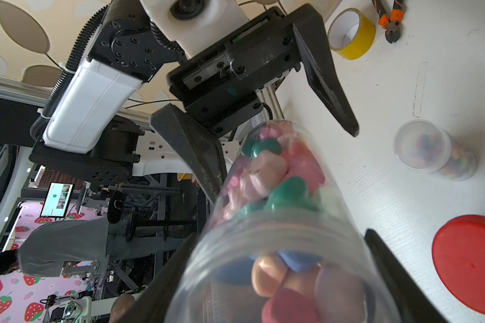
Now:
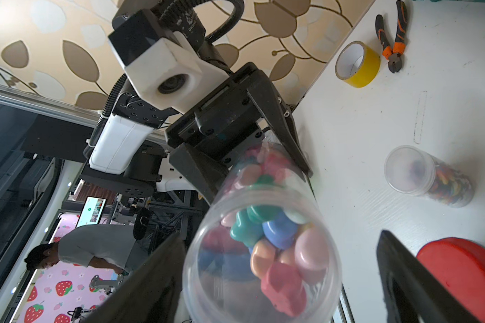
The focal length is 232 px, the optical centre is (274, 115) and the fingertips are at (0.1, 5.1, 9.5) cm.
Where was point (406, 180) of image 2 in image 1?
[414, 155]
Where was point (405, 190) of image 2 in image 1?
[416, 167]
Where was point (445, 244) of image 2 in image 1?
[469, 224]
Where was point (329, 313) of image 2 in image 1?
out of view
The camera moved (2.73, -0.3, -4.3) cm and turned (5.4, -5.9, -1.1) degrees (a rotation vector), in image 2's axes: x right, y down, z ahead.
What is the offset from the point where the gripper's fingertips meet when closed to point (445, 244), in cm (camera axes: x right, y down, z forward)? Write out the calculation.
Same point in image 1: (469, 224)
Lens distortion: small
With the camera's turn undone = (469, 224) rotated by (-5.4, 5.9, 1.1) degrees = (524, 270)
Shift in x = 524 - 445 = 79 px
Pixels from centre = 524 - 274 = 250 px
Depth = (focal length * move right - pixels from centre * move ahead) / shift = (232 * 2.73 - 250 * (-4.3)) / 79 = (633.36 - (-1075)) / 79 = 1708.36 / 79 = 21.6 cm
Right of the camera ~ 15.9 cm
Down from the camera ~ 11.3 cm
Offset = (right, down, depth) - fingertips = (15.9, 11.3, 21.6) - (0.1, 5.1, 9.5) = (15.8, 6.2, 12.1) cm
Between the fingers? no
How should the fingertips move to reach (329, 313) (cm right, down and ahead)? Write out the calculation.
Same point in image 1: out of view, so can't triangulate
Depth by eye ~ 9.2 cm
Right of the camera ~ 2.2 cm
Down from the camera ~ 7.4 cm
Offset = (right, down, depth) - fingertips = (2.2, 7.4, 9.2) - (0.1, 5.1, 9.5) = (2.1, 2.3, -0.3) cm
Between the fingers? no
